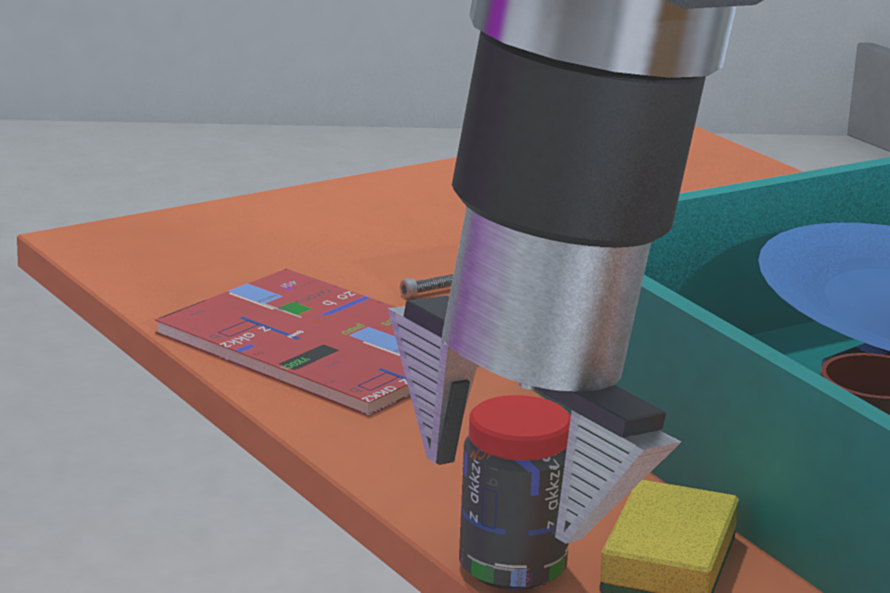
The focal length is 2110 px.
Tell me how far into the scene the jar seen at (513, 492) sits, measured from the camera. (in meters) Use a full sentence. From the viewpoint of this photo, the jar seen at (513, 492) is 1.18 metres away.
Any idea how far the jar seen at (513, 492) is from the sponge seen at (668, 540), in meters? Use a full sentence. A straight line from the jar seen at (513, 492) to the sponge seen at (668, 540) would be 0.10 metres long.
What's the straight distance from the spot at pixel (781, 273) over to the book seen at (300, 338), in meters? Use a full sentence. The actual distance between the spot at pixel (781, 273) and the book seen at (300, 338) is close to 0.34 metres.
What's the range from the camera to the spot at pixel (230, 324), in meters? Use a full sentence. Seen from the camera, the spot at pixel (230, 324) lies at a depth of 1.53 metres.
